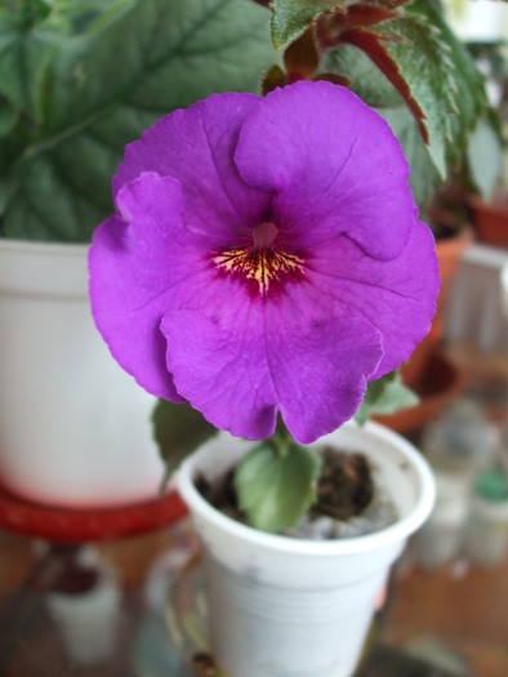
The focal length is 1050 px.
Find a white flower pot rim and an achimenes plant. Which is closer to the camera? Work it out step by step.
White flower pot rim: pixel (335, 543), depth: about 26.1 cm
Achimenes plant: pixel (267, 271), depth: about 23.6 cm
Compare the depths: 23.6 < 26.1
Answer: achimenes plant
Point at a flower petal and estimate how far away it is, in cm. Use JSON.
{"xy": [141, 276], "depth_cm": 21.9}
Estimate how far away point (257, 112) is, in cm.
21.2
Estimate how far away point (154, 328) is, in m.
0.221
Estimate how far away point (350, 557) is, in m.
0.262
